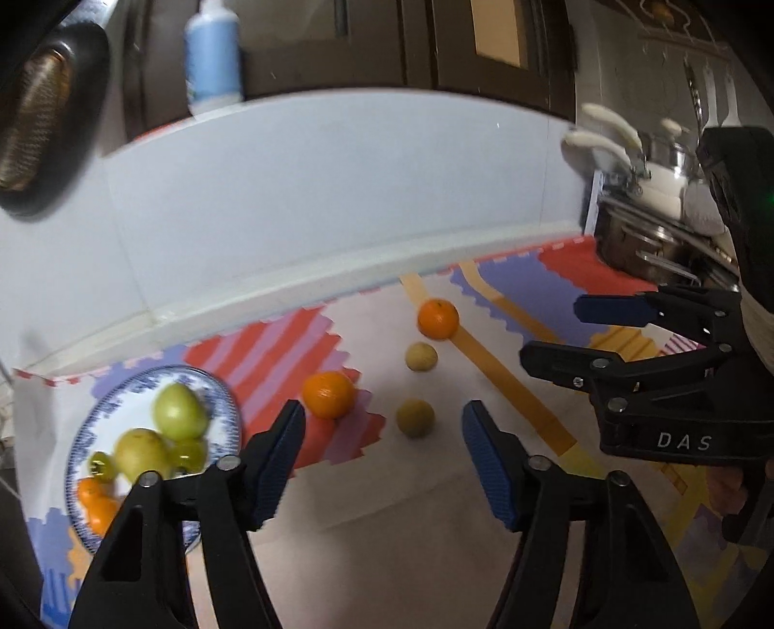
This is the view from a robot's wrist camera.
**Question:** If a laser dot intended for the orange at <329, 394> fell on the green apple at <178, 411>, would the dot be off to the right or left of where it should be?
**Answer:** Left.

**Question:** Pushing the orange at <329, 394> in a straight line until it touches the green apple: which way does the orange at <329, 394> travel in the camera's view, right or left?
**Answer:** Left.

